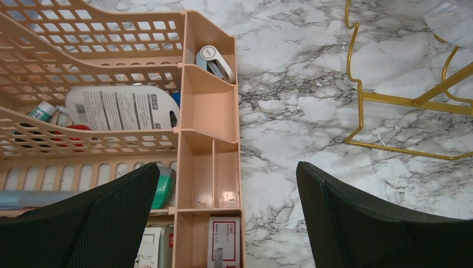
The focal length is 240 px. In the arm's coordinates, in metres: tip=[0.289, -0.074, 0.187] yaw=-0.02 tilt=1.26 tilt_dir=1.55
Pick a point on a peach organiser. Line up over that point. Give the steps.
Peach organiser: at (73, 44)
Going straight down, the gripper lands at: (230, 202)
Error right in the image ≈ -0.226 m
Error up in the image ≈ 0.216 m
Image right, in the arm's axes = (cos(yaw), sin(yaw)) = (cos(-0.02), sin(-0.02)) = (1.000, -0.020)
Image up, in the arm's axes = (-sin(yaw), cos(yaw)) = (0.020, 1.000)
Move = error right · image right + error up · image up = -0.226 · (1.000, -0.020) + 0.216 · (0.020, 1.000) = (-0.222, 0.221) m
Target = tip + move = (0.289, -0.074) + (-0.222, 0.221) = (0.067, 0.147) m
Distance to move = √((-0.222)² + 0.221²) = 0.313 m
Lined up before the move (within 0.02 m)? 0.313 ≥ 0.02, so no
